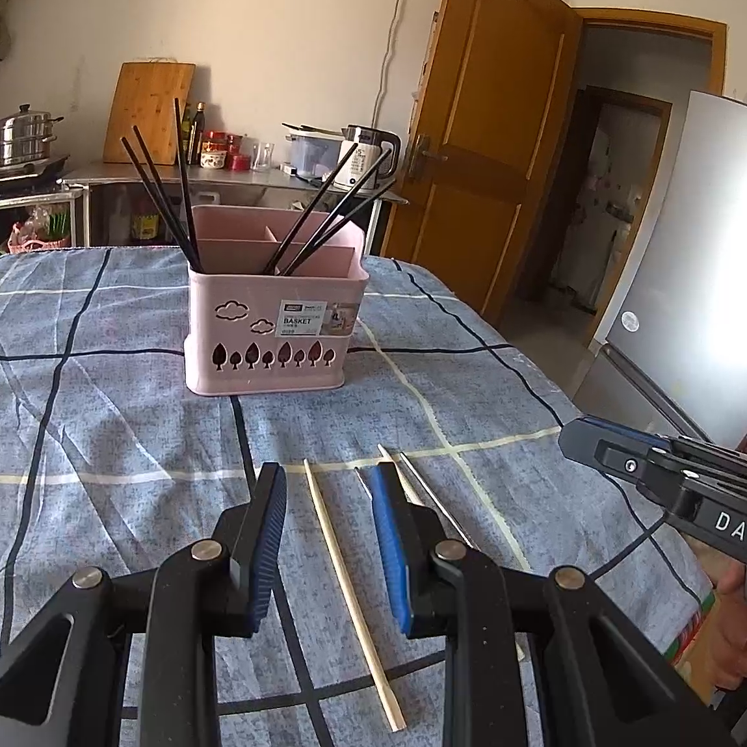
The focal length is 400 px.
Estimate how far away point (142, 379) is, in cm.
32.5
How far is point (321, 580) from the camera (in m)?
0.214
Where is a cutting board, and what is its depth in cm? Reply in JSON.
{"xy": [147, 87], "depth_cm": 114.1}
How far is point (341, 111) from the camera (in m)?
1.483
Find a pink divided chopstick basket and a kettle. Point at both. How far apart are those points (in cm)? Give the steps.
Pink divided chopstick basket: pixel (259, 333), depth ≈ 31.9 cm
Kettle: pixel (370, 140), depth ≈ 119.7 cm
Offset in the image plane ≈ 78.0 cm
Depth offset = 119.7 - 31.9 = 87.8 cm
Distance = √(offset in the image plane² + depth offset²) = √(78.0² + 87.8²) = 117.4 cm
